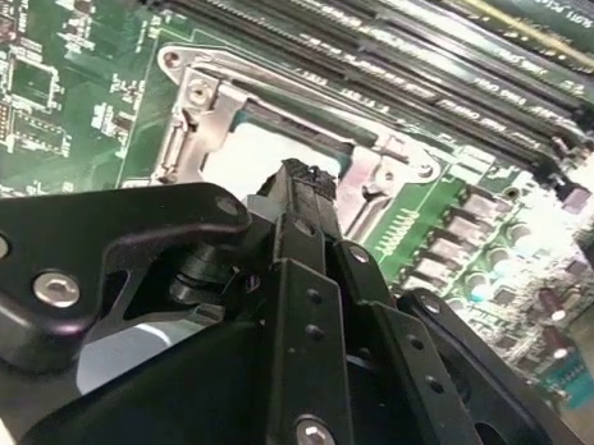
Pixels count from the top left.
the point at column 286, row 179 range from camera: 14.4cm.
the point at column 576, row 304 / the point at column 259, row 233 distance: 15.5cm.
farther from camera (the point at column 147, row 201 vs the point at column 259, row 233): The point at column 259, row 233.
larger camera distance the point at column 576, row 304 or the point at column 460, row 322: The point at column 576, row 304.
